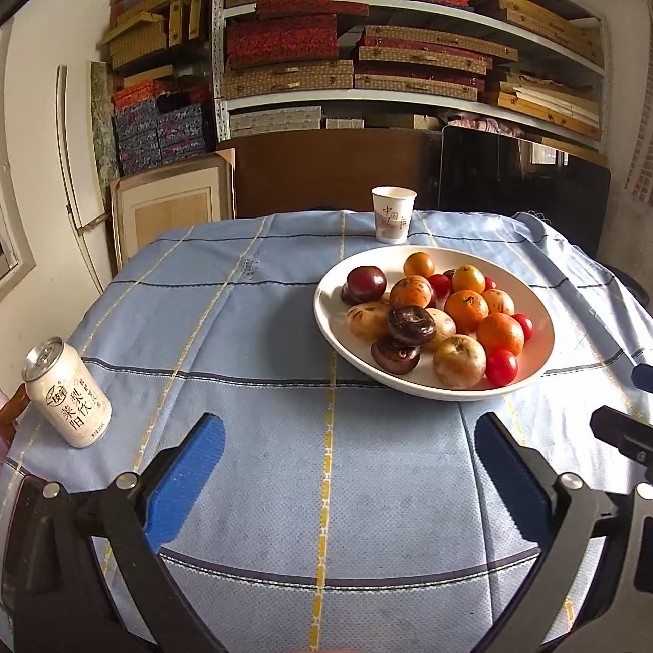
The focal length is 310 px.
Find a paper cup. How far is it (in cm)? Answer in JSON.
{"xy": [392, 214], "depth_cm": 46.1}
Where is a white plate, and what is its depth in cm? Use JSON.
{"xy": [539, 352], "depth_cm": 26.0}
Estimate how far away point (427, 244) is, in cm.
49.6
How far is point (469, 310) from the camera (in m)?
0.283
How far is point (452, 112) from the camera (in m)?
1.086
